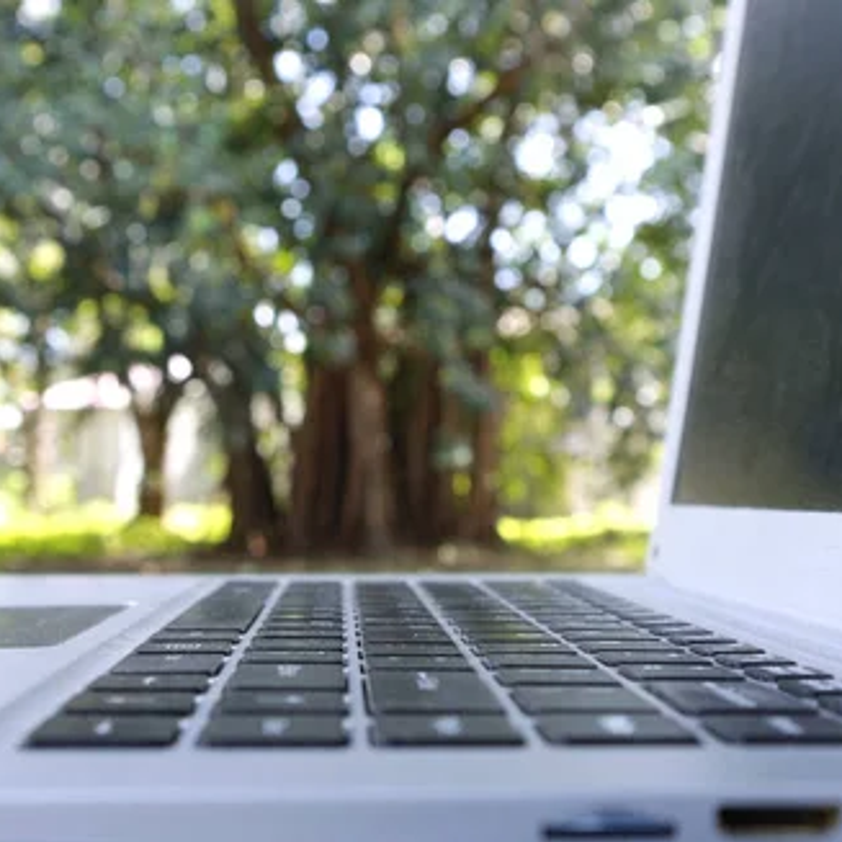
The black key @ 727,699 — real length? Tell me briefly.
The maximum extent of the black key @ 727,699 is roughly 0.018 meters.

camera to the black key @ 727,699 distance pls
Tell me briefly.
The distance between the lens and the black key @ 727,699 is 0.175 meters.

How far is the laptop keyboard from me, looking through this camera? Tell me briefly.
The z-distance from the camera to the laptop keyboard is 0.185 meters.

